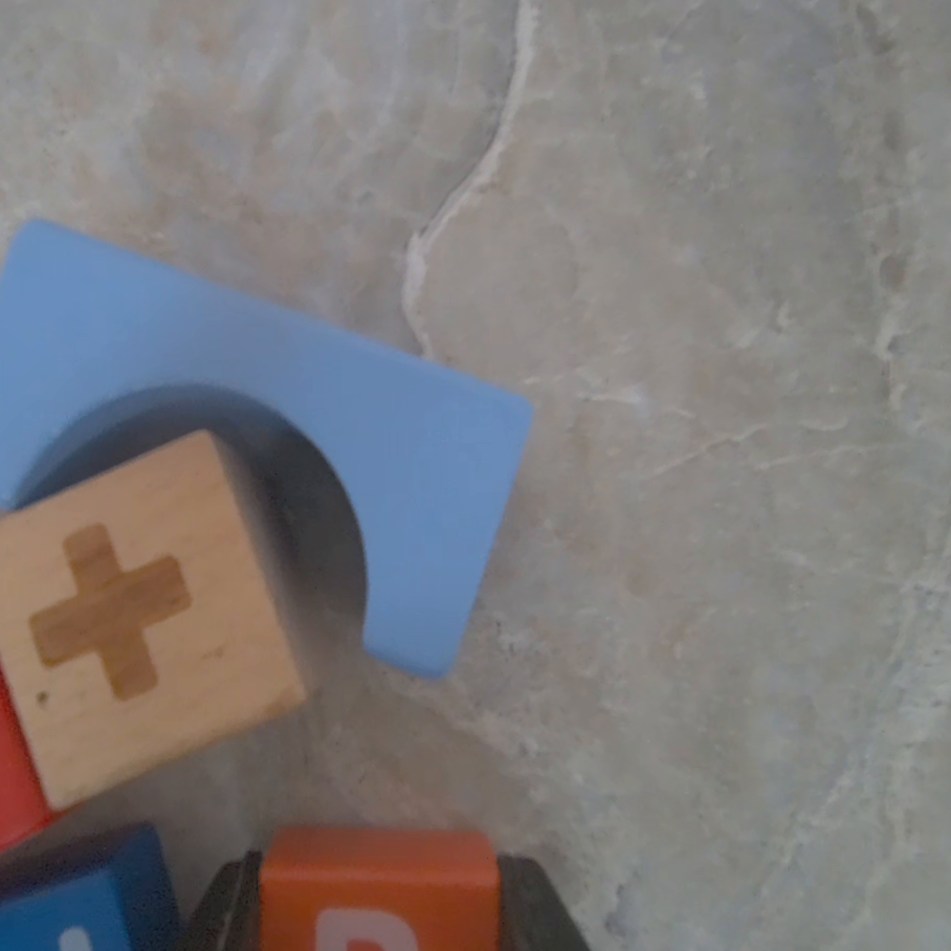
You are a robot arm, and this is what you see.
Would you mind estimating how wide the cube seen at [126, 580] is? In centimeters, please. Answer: 3.1 centimeters.
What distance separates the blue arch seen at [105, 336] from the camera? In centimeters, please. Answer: 7.8 centimeters.
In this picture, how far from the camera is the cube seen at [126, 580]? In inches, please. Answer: 3.0 inches.
